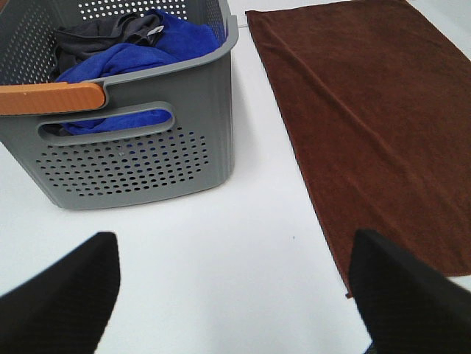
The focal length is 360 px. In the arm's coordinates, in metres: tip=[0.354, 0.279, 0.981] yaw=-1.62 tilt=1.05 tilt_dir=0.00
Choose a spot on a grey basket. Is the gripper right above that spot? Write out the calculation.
Grey basket: pixel (180, 156)
Where the gripper would land: below the image
Error right in the image ≈ -0.066 m
Error up in the image ≈ 0.195 m
Image right, in the arm's axes = (cos(yaw), sin(yaw)) = (cos(-1.62), sin(-1.62)) = (-0.049, -0.999)
Image up, in the arm's axes = (-sin(yaw), cos(yaw)) = (0.999, -0.049)
Move = error right · image right + error up · image up = -0.066 · (-0.049, -0.999) + 0.195 · (0.999, -0.049) = (0.198, 0.056) m
New position = tip + move = (0.354, 0.279) + (0.198, 0.056) = (0.552, 0.335) m
Length of the move = √(0.198² + 0.056²) = 0.206 m
Lined up (within 0.02 m)? 0.206 ≥ 0.02, so no
